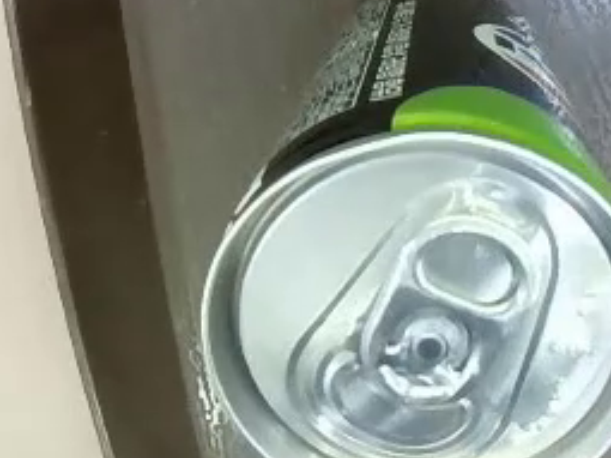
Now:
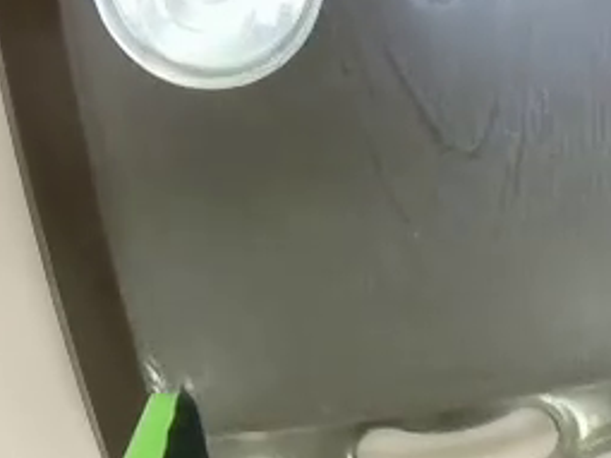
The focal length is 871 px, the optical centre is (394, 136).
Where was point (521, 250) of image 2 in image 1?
out of view
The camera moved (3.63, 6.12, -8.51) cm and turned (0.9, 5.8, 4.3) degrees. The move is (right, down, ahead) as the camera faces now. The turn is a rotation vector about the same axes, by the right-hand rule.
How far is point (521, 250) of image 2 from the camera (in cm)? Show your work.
Same point in image 1: out of view, so can't triangulate
Estimated depth ≈ 33.8 cm
